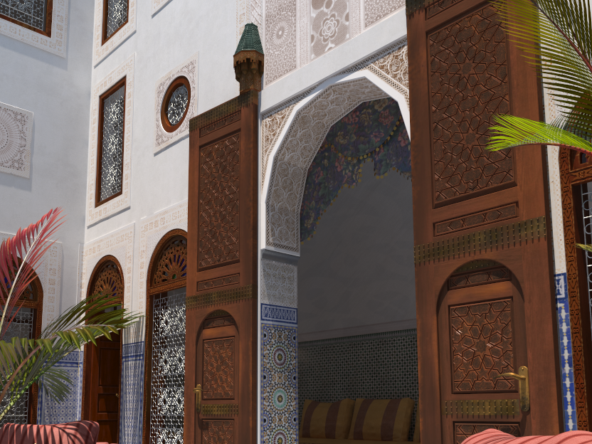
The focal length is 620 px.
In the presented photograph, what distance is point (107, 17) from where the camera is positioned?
567 centimetres

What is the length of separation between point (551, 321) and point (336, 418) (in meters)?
3.76

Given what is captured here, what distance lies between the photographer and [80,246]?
520cm

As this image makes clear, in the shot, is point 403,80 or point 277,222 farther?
point 277,222

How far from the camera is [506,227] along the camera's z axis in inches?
91.2

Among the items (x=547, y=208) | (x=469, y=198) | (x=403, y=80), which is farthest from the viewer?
(x=403, y=80)

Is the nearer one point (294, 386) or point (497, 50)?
point (497, 50)

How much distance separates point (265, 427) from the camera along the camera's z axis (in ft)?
10.5

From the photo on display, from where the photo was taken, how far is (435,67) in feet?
8.99

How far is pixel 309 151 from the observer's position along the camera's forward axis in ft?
12.0

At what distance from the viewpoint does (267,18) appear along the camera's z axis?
3840mm

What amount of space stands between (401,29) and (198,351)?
6.62ft

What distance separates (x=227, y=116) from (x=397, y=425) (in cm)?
288

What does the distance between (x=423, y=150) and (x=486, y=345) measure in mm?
876

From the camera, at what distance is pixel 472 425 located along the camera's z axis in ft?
7.38

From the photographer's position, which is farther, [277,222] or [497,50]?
[277,222]

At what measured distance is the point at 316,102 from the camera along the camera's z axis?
3.43m

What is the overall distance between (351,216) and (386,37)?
3290mm

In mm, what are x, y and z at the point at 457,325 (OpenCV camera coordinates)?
(633, 402, 2393)

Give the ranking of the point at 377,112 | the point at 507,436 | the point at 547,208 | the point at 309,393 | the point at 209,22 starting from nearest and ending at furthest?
the point at 507,436
the point at 547,208
the point at 377,112
the point at 209,22
the point at 309,393

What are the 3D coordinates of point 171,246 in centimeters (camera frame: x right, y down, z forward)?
(-83, 17, 423)

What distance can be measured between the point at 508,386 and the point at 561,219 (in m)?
0.63

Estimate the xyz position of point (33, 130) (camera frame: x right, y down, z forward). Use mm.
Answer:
(-2084, -710, 5185)
